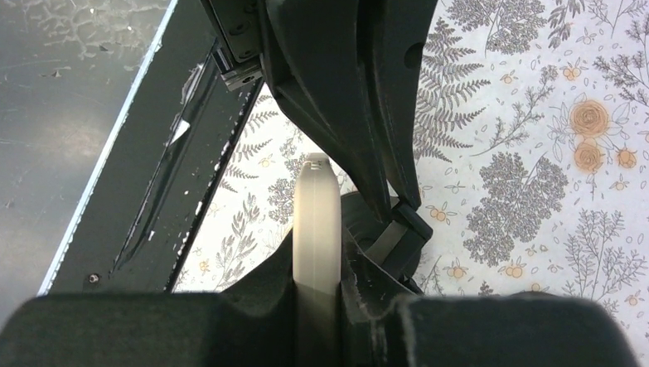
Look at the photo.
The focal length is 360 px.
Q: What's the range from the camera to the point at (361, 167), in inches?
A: 5.6 in.
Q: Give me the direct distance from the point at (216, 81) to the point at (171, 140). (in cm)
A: It comes to 8.2 cm.
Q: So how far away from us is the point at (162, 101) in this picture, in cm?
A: Around 39.4 cm.
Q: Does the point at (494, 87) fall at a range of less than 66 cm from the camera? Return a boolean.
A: true
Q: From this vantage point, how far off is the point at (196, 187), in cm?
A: Close to 38.7 cm.
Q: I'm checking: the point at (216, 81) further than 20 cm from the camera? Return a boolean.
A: true
